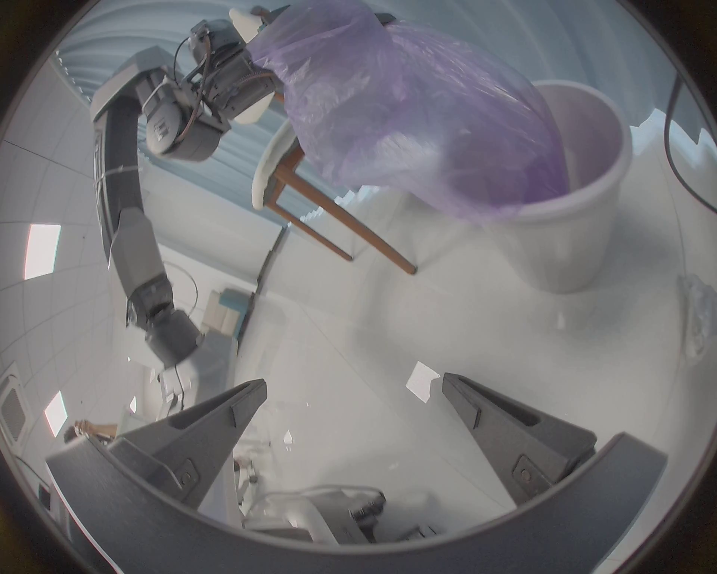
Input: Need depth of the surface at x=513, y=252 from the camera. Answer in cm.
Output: About 31 cm from the camera.
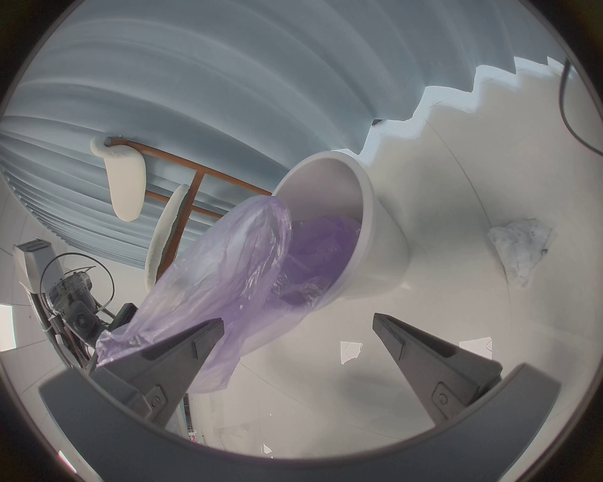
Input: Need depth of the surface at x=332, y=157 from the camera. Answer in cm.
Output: About 19 cm from the camera.
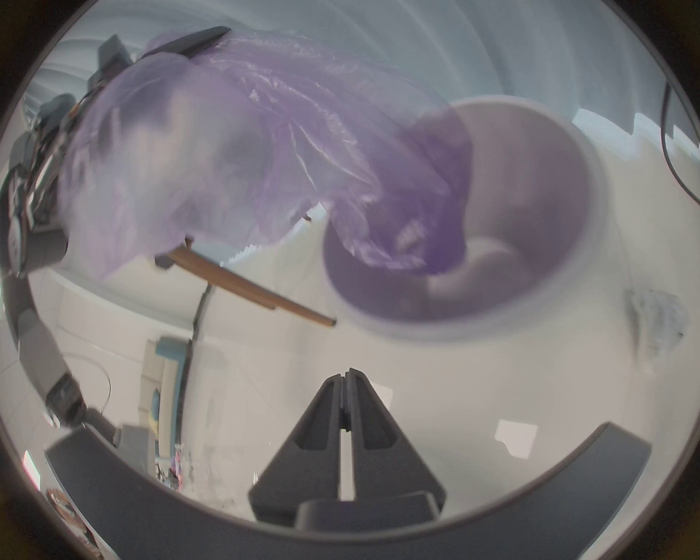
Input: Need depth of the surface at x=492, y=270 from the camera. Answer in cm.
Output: About 26 cm from the camera.
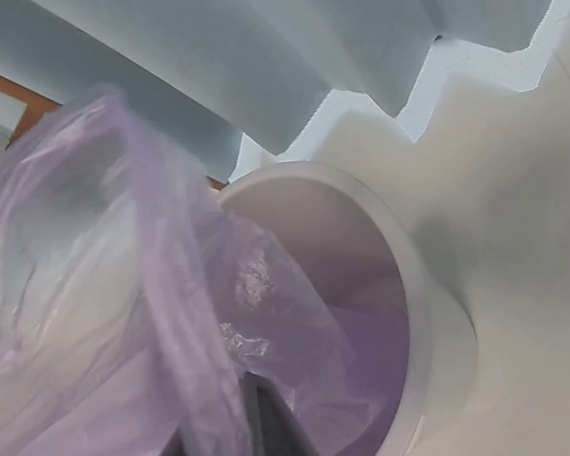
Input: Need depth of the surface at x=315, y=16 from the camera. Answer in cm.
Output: About 29 cm from the camera.
